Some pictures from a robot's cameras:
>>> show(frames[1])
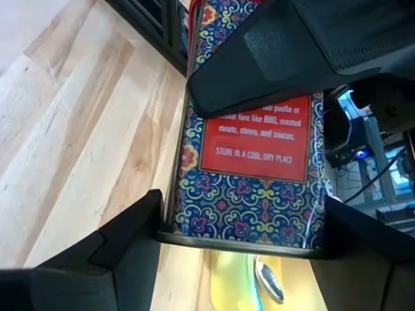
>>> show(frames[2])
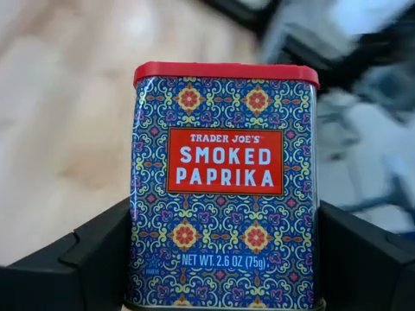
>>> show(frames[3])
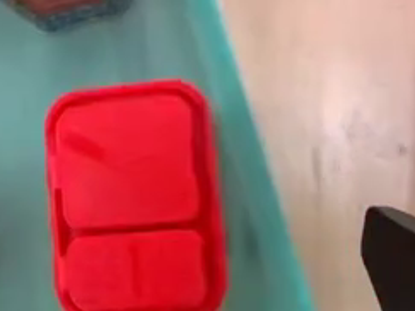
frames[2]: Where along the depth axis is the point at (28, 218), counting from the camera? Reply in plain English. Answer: The depth of the point at (28, 218) is 205 millimetres.
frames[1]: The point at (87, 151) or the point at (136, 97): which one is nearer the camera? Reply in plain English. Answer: Of the point at (87, 151) and the point at (136, 97), the one in front from the camera's view is the point at (87, 151).
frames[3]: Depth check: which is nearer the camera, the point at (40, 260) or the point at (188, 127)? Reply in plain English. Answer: Looking at the point at (40, 260) and the point at (188, 127), the camera sits closer to the point at (188, 127).
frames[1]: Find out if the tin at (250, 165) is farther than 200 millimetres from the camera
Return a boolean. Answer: false
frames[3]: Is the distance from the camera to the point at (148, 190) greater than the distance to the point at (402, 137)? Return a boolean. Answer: false
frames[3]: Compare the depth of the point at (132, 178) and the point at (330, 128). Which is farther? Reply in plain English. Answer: Between the point at (330, 128) and the point at (132, 178), the one that lies farther from the camera is the point at (330, 128).
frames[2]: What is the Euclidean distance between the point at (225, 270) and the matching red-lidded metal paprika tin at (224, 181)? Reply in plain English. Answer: Taking depth into account, the point at (225, 270) and the matching red-lidded metal paprika tin at (224, 181) are 26 millimetres apart.
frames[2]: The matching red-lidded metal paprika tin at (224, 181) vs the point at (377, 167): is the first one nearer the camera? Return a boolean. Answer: true
